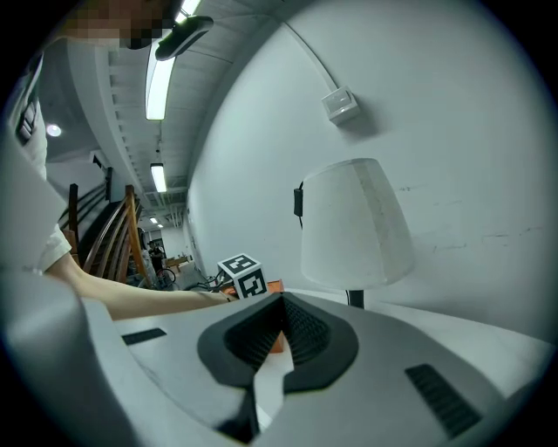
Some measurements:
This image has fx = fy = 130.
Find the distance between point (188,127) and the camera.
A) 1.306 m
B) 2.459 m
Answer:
A
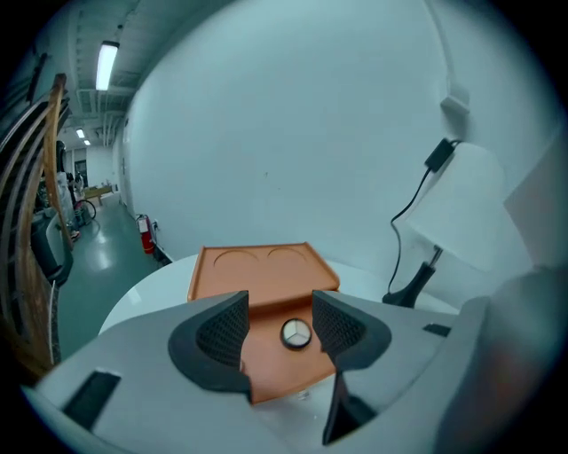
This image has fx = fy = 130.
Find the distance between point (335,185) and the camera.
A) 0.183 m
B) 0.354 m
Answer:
B
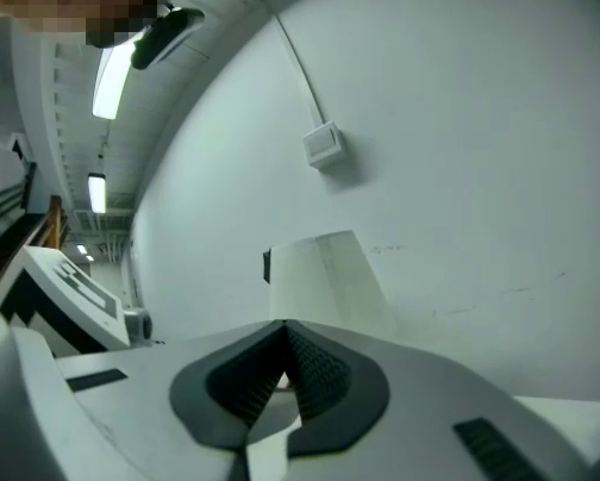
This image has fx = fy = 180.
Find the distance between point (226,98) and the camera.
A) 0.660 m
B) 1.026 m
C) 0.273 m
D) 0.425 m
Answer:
A
